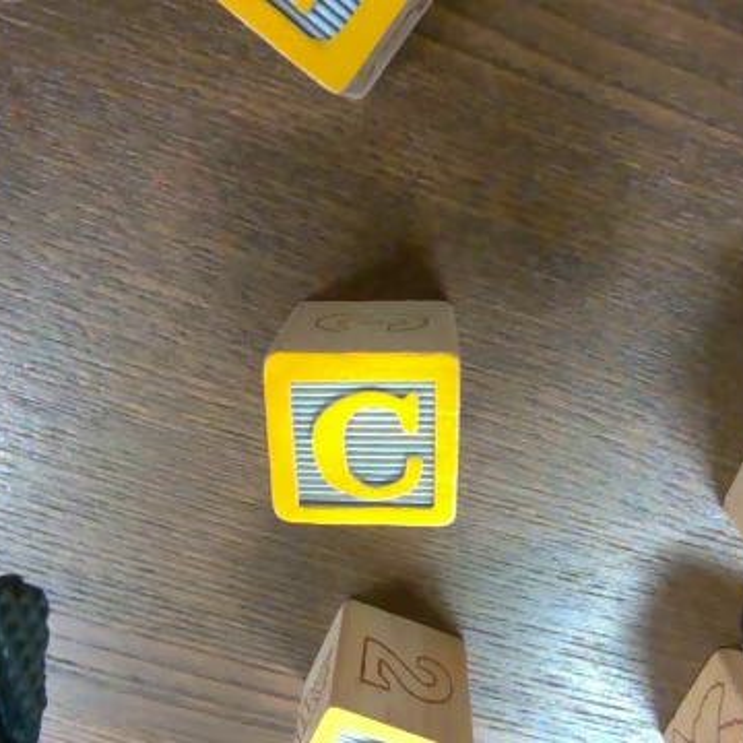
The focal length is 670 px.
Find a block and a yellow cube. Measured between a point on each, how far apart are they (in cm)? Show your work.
Block: at (362, 368), depth ≈ 9.8 cm
Yellow cube: at (339, 38), depth ≈ 8.3 cm
Difference in the image plane ≈ 4.1 cm
Depth difference = 9.8 - 8.3 = 1.5 cm
Straight-line distance = √(difference in the image plane² + depth difference²) = √(4.1² + 1.5²) = 4.4 cm
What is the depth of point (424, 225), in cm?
12.0
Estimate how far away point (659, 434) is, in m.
0.131
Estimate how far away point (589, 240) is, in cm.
11.9
